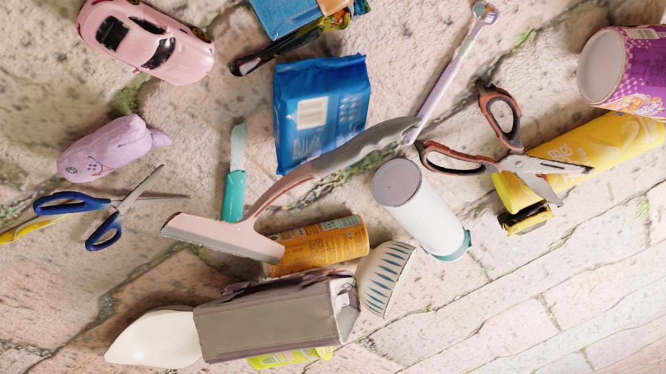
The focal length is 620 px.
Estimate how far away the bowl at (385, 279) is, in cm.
91.5
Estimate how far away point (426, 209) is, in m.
0.81
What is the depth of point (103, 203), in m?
0.68
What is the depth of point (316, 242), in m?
0.80
